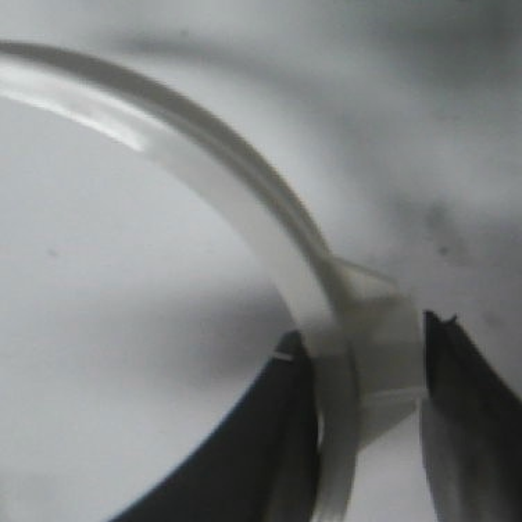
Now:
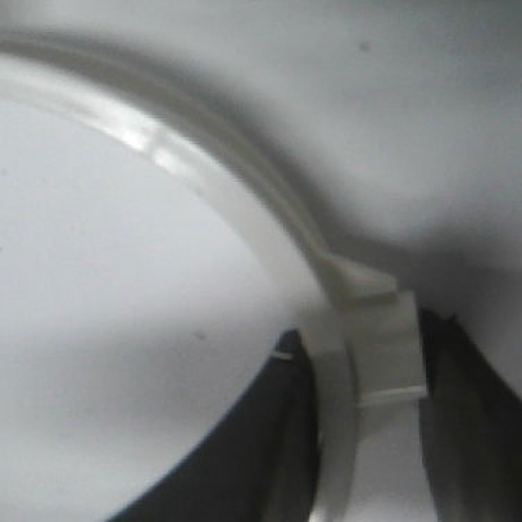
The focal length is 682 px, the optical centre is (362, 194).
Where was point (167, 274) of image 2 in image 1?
[19, 212]
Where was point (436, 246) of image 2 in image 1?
hidden
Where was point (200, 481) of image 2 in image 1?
on the gripper
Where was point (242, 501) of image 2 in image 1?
on the gripper
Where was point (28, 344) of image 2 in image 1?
out of view
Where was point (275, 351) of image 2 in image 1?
on the gripper
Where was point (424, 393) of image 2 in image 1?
on the gripper
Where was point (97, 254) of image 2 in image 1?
out of view
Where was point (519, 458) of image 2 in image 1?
on the gripper
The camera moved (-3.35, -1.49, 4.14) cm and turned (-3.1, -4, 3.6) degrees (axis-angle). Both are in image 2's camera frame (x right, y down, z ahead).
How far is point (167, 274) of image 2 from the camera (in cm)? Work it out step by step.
Same point in image 1: (19, 212)
Lens distortion: small
With the camera's turn undone = (19, 212) rotated by (3.1, 4, -3.6) degrees = (78, 194)
Shift in x = 78 - 167 = -89 px
Pixels from centre = 78 - 362 = -284 px
Depth = (focal length * move right - pixels from centre * move ahead) / shift = (682 * (-3.35) - (-284) * 4.14) / (-89) = (-2284.7 - (-1175.76)) / (-89) = -1108.94 / (-89) = 12.5 cm
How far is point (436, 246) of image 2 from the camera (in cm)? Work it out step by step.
Same point in image 1: hidden, so can't triangulate
Depth by eye ≈ 12.3 cm
